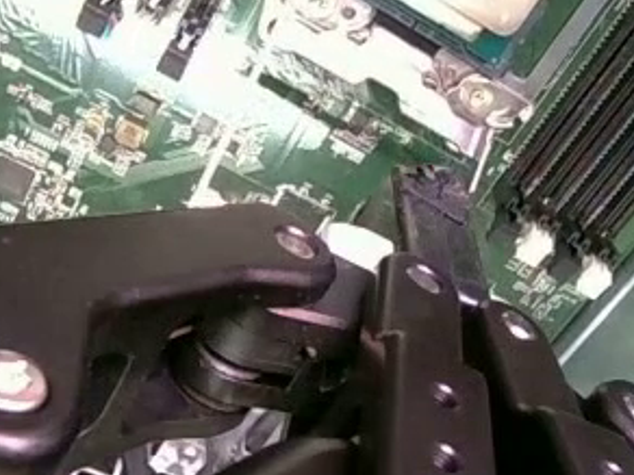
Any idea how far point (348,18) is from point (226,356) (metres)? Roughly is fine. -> roughly 0.13 metres
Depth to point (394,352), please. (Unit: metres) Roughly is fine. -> roughly 0.10 metres
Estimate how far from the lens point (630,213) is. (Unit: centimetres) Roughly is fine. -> roughly 23 centimetres
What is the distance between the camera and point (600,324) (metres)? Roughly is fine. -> roughly 0.25 metres
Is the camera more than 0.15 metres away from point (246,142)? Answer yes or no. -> yes
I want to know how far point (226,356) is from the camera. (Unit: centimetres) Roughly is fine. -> roughly 11 centimetres
